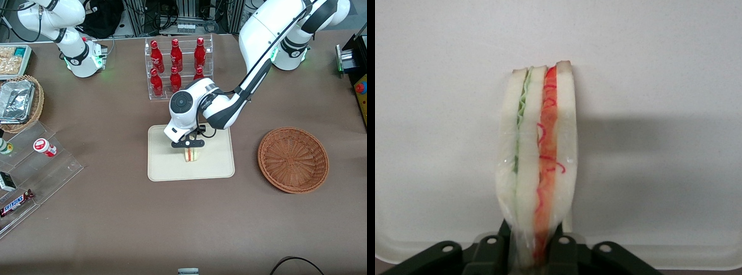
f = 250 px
From the camera's viewpoint, the closer of the sandwich @ (537, 152) and the surface at (561, 58) is the sandwich @ (537, 152).
Comparing how far the surface at (507, 80) and the surface at (550, 137) are from the camera, the nearer is the surface at (550, 137).
Along the camera's viewing axis, the surface at (586, 36) is 7.5 inches out.
Seen from the camera, the surface at (686, 267) lies further off than the surface at (555, 86) by about 2.5 inches.
In camera coordinates, the surface at (643, 13) has a depth of 7.3 inches.
